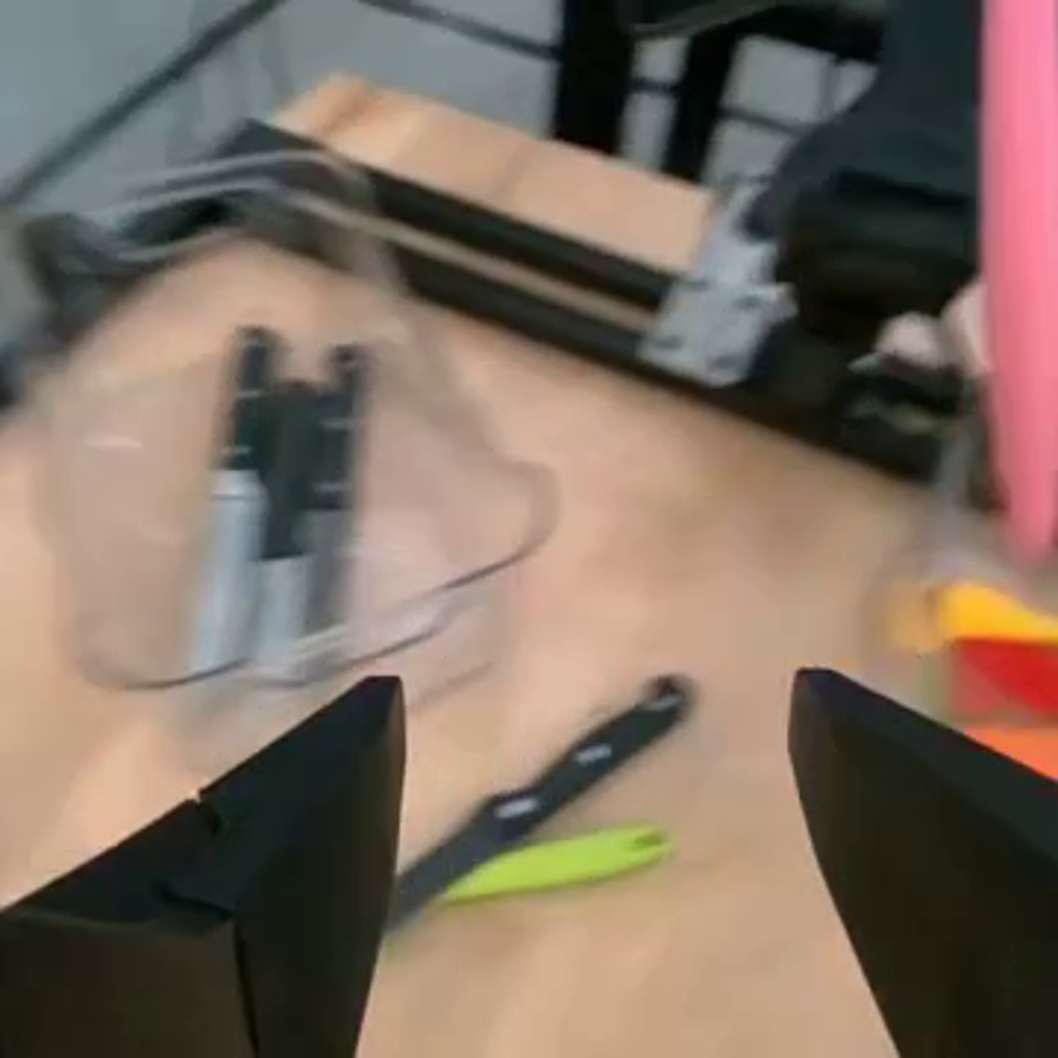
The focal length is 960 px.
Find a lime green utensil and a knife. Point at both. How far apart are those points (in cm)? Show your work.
Lime green utensil: pixel (574, 862), depth: about 36.3 cm
Knife: pixel (515, 809), depth: about 36.6 cm
Offset across the image: about 3.0 cm
Depth offset = 36.6 - 36.3 = 0.3 cm
Distance = sqrt(offset across the image^2 + depth offset^2) = sqrt(3.0^2 + 0.3^2) = 3.0 cm
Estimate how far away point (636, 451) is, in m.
0.50
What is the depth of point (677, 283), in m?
0.54
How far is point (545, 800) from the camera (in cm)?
37.0
